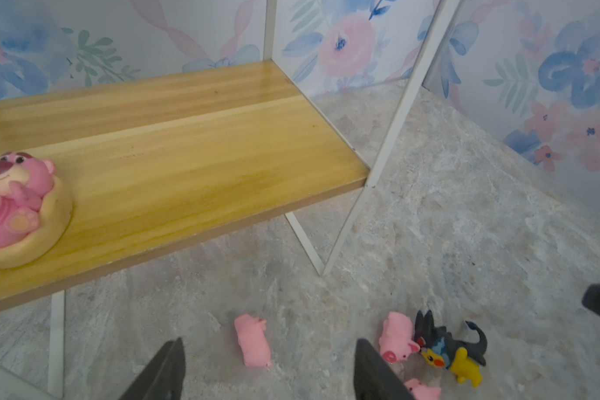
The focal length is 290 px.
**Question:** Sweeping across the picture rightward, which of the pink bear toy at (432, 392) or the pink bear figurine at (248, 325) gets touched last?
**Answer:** the pink bear toy

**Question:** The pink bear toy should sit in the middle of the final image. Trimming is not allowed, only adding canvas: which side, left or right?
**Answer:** right

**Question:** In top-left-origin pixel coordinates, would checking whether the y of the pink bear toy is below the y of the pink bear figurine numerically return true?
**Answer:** no

